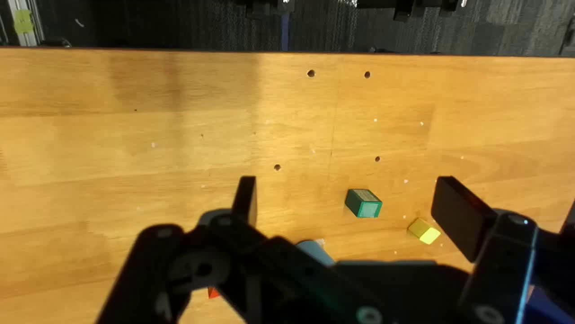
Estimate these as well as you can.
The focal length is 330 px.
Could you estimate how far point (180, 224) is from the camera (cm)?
44.3 cm.

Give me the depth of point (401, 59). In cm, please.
45.6 cm.

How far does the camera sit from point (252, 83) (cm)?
40.0 cm.

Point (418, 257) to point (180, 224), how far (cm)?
45.3 cm.

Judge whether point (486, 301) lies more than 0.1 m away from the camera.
No.

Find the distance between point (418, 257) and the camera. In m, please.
0.639 m.

